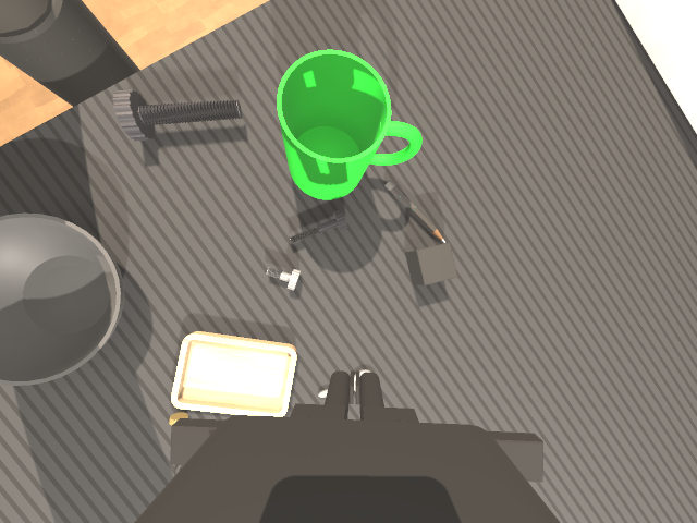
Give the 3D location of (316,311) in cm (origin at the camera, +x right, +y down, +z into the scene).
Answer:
(-3.1, 4.8, 28.2)

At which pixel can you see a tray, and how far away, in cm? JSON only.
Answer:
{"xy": [233, 375], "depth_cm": 26.7}

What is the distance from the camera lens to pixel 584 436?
31.7cm

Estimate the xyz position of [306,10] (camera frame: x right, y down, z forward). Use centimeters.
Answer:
(-4.2, -25.2, 29.0)

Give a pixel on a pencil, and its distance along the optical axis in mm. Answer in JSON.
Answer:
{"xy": [413, 209], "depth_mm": 290}

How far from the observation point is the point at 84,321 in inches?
9.88

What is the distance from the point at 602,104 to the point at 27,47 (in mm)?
572

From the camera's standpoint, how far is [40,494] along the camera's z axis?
0.807 feet

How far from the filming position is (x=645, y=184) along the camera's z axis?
33.8 cm

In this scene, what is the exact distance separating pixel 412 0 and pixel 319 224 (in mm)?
261

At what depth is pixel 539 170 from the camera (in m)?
0.320

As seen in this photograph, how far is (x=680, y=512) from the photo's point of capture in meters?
0.330

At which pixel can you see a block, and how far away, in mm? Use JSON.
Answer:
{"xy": [431, 264], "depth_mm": 264}

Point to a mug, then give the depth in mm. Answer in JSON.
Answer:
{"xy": [337, 122], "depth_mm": 276}

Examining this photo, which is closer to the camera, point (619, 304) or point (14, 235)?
point (14, 235)

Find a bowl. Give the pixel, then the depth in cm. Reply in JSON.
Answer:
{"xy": [53, 298], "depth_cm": 24.8}

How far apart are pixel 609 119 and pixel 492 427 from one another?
0.371 metres

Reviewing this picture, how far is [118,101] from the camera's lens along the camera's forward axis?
9.04 inches

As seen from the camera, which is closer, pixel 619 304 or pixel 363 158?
pixel 363 158

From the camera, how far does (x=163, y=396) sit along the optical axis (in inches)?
10.29

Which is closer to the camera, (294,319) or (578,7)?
(294,319)

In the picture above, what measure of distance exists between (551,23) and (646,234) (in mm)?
265

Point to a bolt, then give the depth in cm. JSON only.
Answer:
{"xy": [285, 277], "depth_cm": 26.6}
